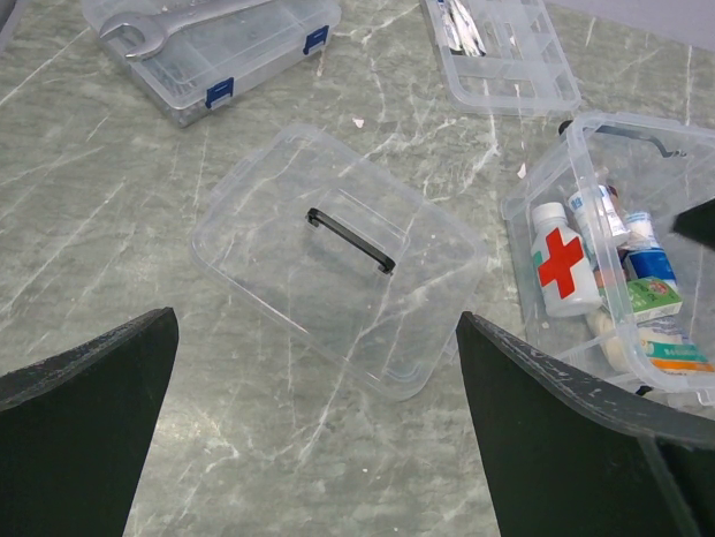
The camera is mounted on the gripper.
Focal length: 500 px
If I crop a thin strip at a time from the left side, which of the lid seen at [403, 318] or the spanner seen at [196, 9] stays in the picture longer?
the lid
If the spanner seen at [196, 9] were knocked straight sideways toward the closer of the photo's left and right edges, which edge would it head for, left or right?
left
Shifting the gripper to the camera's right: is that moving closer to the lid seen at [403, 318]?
yes
